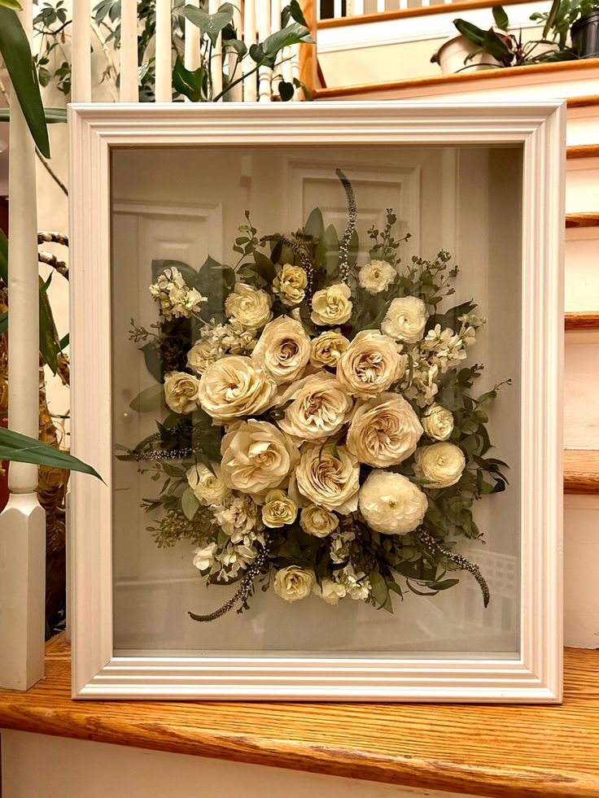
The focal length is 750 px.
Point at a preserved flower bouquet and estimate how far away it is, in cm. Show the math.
Position in the image: (316, 417)
Edge pixels: (247, 212), (374, 606)
Span in pixels = sqrt((374 - 247)**2 + (606 - 212)**2) = 414 px
Physical span ~ 41.4 cm
Distance = focal length * physical span / span in pixels = 750 * 41.4 / 414 = 75.0 cm
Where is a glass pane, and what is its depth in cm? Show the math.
Position in the image: (351, 439)
Edge pixels: (315, 150), (319, 651)
Span in pixels = sqrt((319 - 315)**2 + (651 - 150)**2) = 501 px
Physical span ~ 50.4 cm
Distance = focal length * physical span / span in pixels = 750 * 50.4 / 501 = 75.4 cm
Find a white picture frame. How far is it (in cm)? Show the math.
Position in the image: (533, 406)
Edge pixels: (313, 105), (325, 699)
Span in pixels = sqrt((325 - 313)**2 + (699 - 105)**2) = 594 px
Physical span ~ 58.5 cm
Distance = focal length * physical span / span in pixels = 750 * 58.5 / 594 = 73.9 cm
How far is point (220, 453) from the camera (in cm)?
75.7
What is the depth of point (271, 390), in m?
0.74
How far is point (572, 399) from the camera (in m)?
1.02
